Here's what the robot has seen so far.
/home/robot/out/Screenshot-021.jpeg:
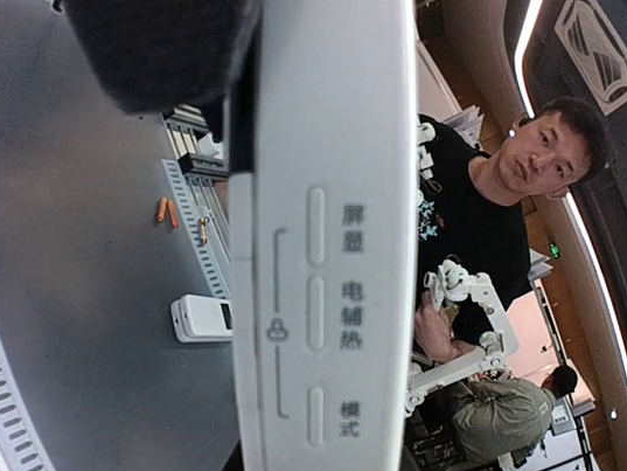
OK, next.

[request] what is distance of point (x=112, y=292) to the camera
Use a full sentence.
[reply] In this image, the depth of point (x=112, y=292) is roughly 0.406 meters.
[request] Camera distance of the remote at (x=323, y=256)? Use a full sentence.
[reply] By my estimate, the remote at (x=323, y=256) is 0.050 meters from the camera.
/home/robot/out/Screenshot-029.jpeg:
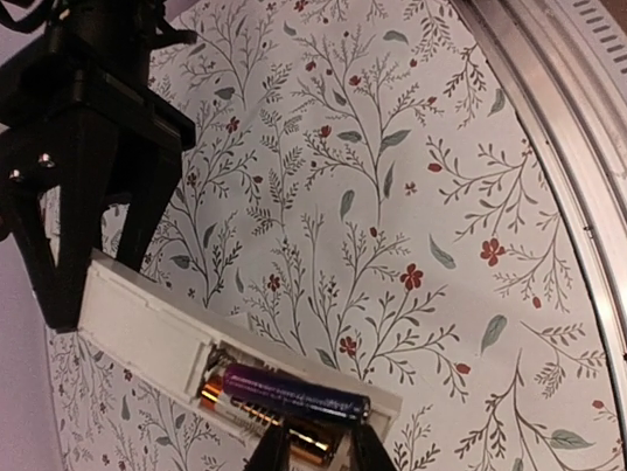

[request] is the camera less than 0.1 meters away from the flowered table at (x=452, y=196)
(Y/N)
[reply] N
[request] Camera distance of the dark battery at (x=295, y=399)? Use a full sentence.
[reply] From where the picture was taken, the dark battery at (x=295, y=399) is about 0.104 meters away.
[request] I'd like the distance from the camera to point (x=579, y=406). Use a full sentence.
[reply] From the viewpoint of this photo, point (x=579, y=406) is 0.214 meters away.
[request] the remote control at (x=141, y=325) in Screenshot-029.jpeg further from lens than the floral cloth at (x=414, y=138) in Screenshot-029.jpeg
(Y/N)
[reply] N
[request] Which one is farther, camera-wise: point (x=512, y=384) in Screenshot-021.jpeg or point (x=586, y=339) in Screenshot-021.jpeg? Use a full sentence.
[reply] Of point (x=512, y=384) in Screenshot-021.jpeg and point (x=586, y=339) in Screenshot-021.jpeg, the one with the larger depth is point (x=586, y=339) in Screenshot-021.jpeg.
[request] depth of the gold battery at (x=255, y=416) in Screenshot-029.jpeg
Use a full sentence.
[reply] The gold battery at (x=255, y=416) in Screenshot-029.jpeg lies at roughly 0.109 meters from the camera.
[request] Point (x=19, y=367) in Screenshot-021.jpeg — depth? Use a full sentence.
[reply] In camera coordinates, point (x=19, y=367) in Screenshot-021.jpeg has a depth of 0.270 meters.
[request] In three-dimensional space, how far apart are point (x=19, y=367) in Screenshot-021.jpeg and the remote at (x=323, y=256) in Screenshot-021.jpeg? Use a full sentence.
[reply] The remote at (x=323, y=256) in Screenshot-021.jpeg lies at a distance from point (x=19, y=367) in Screenshot-021.jpeg of about 0.358 meters.
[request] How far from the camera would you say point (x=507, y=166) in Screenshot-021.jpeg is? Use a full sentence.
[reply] Along the camera's viewing axis, point (x=507, y=166) in Screenshot-021.jpeg is 0.725 meters out.
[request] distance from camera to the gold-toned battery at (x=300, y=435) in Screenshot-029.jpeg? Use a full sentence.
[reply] By my estimate, the gold-toned battery at (x=300, y=435) in Screenshot-029.jpeg is 0.104 meters from the camera.
